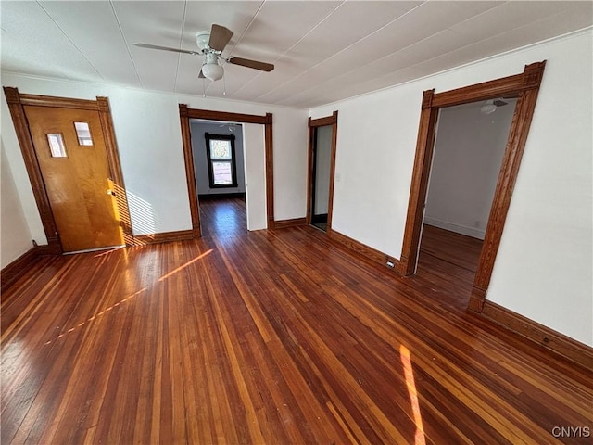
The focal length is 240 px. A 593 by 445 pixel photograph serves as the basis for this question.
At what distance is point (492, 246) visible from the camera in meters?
2.32

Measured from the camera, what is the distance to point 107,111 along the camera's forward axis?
11.4 ft

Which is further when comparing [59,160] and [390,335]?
[59,160]

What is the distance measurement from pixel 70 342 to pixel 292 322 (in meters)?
1.90

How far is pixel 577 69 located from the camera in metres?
1.72

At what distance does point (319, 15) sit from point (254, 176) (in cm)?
335

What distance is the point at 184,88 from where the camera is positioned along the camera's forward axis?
3516mm

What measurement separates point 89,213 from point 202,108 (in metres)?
2.46

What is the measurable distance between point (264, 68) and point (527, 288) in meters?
3.08

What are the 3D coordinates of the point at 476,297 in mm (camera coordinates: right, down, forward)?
(1874, 776, 2451)

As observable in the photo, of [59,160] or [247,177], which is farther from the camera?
[247,177]

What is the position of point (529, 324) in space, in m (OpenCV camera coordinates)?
(2.08, 0.90, 2.10)

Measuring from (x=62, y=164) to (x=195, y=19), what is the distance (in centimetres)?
324

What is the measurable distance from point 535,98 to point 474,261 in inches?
98.7

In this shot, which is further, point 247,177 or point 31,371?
point 247,177

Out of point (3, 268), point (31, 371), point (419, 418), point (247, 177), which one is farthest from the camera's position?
point (247, 177)

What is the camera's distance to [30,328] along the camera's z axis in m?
2.16

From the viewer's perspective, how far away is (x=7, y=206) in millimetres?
3086

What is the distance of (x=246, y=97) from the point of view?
399 centimetres

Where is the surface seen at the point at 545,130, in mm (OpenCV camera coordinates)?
(2014, -746, 1908)

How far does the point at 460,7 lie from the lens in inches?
58.7

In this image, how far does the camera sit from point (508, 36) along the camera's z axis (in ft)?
5.88

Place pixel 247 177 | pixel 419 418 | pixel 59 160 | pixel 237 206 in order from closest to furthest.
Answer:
pixel 419 418 < pixel 59 160 < pixel 247 177 < pixel 237 206
